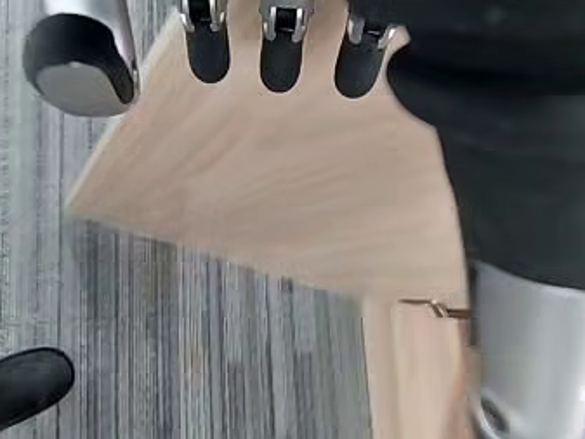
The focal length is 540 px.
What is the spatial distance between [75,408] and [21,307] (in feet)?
0.402

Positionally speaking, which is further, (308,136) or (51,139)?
(51,139)

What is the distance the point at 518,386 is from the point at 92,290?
0.578 m

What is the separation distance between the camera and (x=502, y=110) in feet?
0.185

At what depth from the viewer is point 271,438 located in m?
0.682

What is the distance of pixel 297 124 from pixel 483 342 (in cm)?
17.1

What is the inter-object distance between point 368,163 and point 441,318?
0.513m

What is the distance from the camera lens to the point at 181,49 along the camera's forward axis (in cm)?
20.6

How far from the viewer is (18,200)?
56.8 cm

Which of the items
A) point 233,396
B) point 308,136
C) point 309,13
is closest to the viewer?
point 309,13

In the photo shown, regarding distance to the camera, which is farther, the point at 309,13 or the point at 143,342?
the point at 143,342

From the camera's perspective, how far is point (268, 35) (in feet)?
0.537

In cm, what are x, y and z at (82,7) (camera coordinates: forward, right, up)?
(10.7, -4.2, 4.3)

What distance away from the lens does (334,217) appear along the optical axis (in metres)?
0.384

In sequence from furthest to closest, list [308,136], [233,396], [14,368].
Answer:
1. [233,396]
2. [14,368]
3. [308,136]

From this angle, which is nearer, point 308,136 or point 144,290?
point 308,136

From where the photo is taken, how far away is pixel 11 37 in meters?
0.582

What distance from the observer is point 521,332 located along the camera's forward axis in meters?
0.073

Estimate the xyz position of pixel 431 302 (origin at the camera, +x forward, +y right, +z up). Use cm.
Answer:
(66.2, 16.1, -9.7)

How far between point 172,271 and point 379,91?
0.487m

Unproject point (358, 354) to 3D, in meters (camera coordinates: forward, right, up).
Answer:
(0.755, 0.088, -0.183)

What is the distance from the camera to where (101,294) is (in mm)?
599

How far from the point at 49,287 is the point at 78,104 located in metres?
0.515
